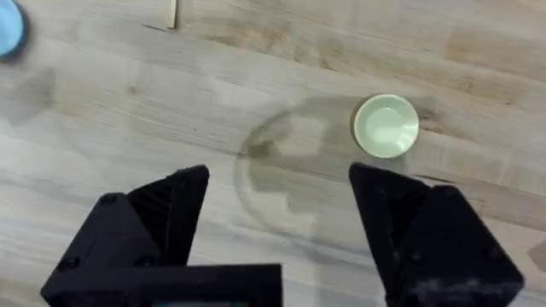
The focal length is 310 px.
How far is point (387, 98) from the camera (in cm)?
38.5
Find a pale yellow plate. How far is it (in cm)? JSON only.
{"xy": [386, 118], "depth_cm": 39.0}
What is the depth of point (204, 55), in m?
0.397
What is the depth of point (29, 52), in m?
0.404
